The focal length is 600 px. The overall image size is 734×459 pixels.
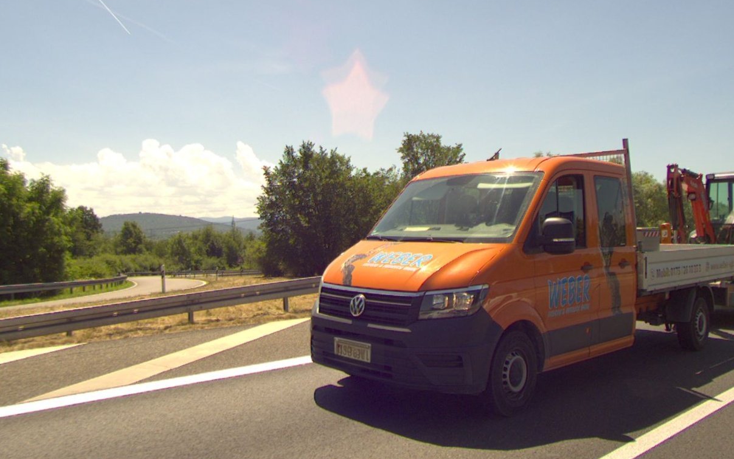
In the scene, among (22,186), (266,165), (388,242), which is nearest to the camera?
(388,242)

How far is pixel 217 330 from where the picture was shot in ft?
30.1

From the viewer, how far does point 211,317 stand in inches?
397

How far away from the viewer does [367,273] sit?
5.93 m

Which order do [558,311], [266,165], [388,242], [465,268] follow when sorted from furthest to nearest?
[266,165] → [388,242] → [558,311] → [465,268]

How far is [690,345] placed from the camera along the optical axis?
8281 mm

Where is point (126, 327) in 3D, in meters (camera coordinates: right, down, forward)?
(-3.71, 1.46, 9.09)

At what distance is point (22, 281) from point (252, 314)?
21811mm

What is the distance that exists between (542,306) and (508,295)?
1.42 feet

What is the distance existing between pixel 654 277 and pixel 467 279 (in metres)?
3.00

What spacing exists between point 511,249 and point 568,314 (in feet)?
3.14

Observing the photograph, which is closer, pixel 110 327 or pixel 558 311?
pixel 558 311

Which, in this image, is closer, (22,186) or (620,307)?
(620,307)

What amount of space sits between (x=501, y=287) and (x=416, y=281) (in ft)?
2.48

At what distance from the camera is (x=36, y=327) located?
26.6ft

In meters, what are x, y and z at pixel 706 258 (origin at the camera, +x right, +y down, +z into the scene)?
(4.40, 0.37, 8.21)

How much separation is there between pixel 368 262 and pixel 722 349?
5163 millimetres

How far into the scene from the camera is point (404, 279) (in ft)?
18.1

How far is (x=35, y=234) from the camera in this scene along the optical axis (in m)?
27.7

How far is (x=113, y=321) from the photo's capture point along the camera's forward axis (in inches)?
349

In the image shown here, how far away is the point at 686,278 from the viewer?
25.0 ft

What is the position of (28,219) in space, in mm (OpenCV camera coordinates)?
(-15563, -454, 26705)

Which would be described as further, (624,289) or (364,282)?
(624,289)
